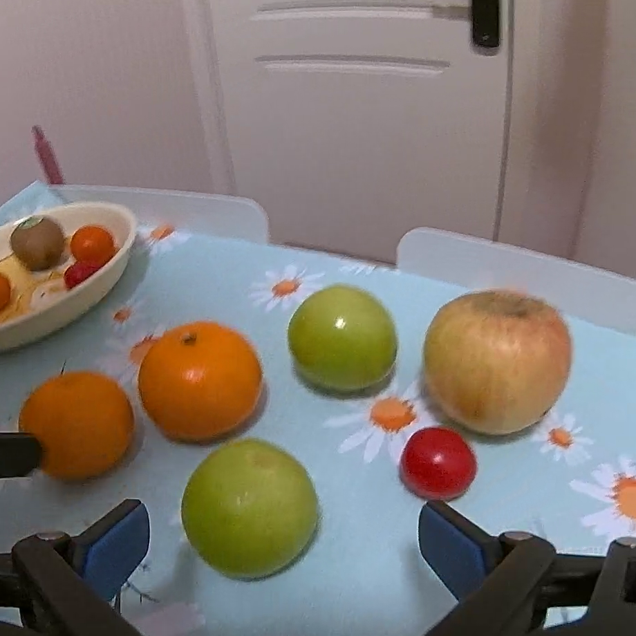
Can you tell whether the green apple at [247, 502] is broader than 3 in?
no
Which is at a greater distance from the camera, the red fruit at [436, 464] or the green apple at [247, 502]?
Between the red fruit at [436, 464] and the green apple at [247, 502], the object deeper in the scene is the red fruit.
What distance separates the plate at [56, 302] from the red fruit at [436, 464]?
The 3D distance between the plate at [56, 302] and the red fruit at [436, 464] comes to 9.8 in.
